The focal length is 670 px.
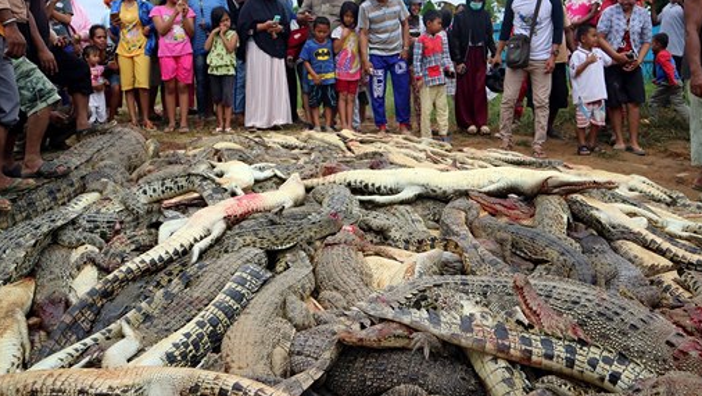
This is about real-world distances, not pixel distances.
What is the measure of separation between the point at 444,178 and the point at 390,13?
459 centimetres

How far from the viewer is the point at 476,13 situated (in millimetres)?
10283

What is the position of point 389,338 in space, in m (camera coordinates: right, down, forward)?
(0.17, 0.62, 2.95)

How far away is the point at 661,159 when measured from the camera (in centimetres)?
896

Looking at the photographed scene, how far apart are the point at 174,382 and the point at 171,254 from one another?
1.47 m

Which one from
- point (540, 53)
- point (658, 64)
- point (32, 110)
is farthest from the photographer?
point (658, 64)

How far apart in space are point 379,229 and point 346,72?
511 centimetres

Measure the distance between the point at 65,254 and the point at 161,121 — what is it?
253 inches

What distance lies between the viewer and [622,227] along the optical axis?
187 inches

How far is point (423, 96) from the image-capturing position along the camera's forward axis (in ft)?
31.0

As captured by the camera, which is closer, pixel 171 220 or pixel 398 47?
pixel 171 220

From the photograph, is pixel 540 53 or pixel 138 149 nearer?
pixel 138 149

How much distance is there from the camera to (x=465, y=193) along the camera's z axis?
5325 mm

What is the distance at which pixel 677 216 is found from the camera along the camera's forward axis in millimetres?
5475

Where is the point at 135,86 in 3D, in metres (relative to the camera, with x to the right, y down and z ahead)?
(-3.05, -1.57, 9.35)

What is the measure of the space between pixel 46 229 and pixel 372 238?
7.27ft

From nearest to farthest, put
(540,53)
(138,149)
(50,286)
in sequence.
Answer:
(50,286) → (138,149) → (540,53)

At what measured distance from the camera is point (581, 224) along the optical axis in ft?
16.2

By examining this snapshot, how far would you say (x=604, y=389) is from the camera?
9.19ft

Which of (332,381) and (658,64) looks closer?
(332,381)

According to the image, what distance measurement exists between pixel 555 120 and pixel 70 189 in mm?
8207

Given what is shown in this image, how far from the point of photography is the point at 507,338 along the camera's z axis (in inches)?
113

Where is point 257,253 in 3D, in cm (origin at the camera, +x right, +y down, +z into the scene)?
(-58, 34, 411)
